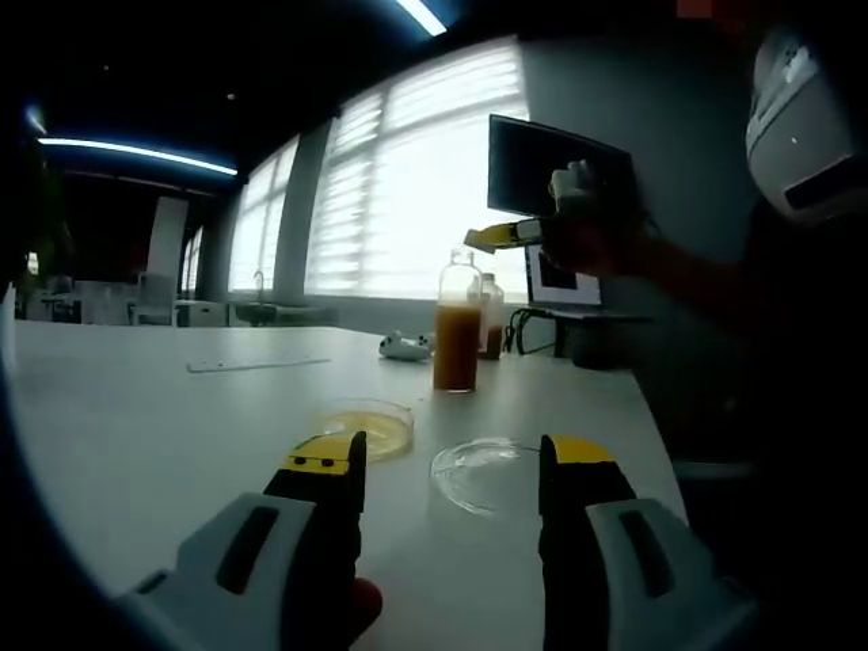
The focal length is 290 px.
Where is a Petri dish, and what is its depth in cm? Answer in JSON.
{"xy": [387, 421], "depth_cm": 29.1}
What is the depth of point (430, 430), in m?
0.278
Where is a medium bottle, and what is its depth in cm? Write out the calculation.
Position in the image: (459, 304)
Opposite edges: (435, 319), (480, 320)
Apparent size = √((480 - 435)² + (320 - 319)²) = 45 px
True size ≈ 6.5 cm
Distance = focal length · true size / apparent size = 290 · 6.5 / 45 = 41.9 cm
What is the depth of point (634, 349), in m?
0.989
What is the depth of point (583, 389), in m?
0.433
